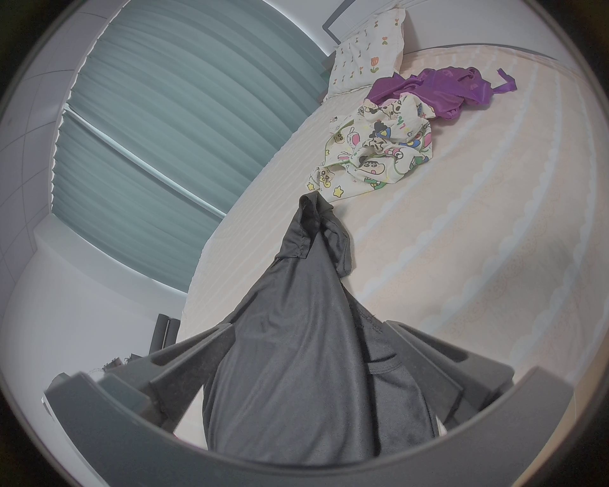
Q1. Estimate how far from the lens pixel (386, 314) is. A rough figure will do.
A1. 163 millimeters.

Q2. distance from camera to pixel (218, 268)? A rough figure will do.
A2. 713 millimeters.

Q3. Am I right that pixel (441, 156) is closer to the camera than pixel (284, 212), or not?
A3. Yep.

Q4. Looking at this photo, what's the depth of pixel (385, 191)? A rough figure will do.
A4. 243 millimeters.

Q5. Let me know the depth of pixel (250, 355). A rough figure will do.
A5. 277 millimeters.

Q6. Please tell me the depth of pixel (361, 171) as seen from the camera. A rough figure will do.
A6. 260 millimeters.

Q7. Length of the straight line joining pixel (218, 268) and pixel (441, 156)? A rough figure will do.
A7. 846 millimeters.

